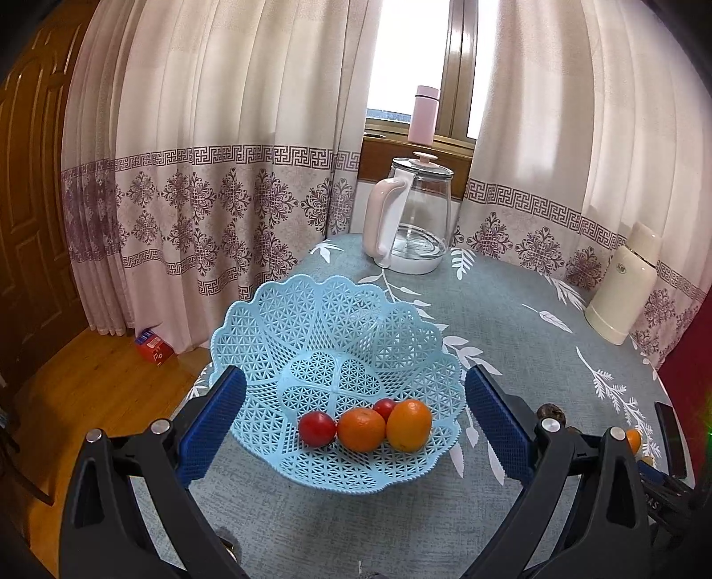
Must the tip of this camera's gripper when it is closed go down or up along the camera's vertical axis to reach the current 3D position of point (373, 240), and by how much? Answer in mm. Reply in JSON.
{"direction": "up", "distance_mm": 115}

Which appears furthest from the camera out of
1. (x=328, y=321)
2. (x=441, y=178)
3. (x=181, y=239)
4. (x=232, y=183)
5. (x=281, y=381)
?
(x=181, y=239)

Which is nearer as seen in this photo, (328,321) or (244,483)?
(244,483)

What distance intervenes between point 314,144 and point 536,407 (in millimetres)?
651

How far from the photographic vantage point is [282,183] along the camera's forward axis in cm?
63.0

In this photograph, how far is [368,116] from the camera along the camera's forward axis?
2.352 feet

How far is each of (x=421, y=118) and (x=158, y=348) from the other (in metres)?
1.34

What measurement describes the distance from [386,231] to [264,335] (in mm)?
279

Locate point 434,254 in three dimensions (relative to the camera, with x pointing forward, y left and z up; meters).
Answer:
(0.487, -0.149, 0.070)

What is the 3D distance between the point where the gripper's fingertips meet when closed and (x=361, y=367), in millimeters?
154

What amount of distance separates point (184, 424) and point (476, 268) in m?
0.56

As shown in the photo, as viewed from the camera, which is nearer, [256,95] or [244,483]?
[244,483]

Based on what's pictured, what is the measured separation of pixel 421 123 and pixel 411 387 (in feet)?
1.99

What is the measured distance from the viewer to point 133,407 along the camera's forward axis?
796 mm

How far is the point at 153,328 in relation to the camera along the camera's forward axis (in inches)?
41.75

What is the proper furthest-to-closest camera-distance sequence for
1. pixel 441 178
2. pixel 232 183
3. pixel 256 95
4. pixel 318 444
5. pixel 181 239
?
pixel 181 239 → pixel 232 183 → pixel 256 95 → pixel 441 178 → pixel 318 444

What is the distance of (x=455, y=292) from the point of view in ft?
1.44

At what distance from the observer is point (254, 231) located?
71.6 centimetres

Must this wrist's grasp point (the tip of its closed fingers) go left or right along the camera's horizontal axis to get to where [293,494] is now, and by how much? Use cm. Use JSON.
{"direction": "left", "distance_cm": 4.4}

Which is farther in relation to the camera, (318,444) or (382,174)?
(382,174)

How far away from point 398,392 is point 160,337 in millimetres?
1263

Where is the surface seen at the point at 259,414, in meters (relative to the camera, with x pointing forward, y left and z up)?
(0.192, 0.075, -0.097)

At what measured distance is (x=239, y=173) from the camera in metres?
0.61

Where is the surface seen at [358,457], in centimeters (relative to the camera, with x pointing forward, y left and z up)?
(18.5, -0.4, -12.9)

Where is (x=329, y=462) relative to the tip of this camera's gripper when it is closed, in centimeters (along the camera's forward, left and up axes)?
(4.6, 1.7, -9.3)

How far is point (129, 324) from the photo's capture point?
108.6cm

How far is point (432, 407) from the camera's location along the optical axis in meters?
0.22
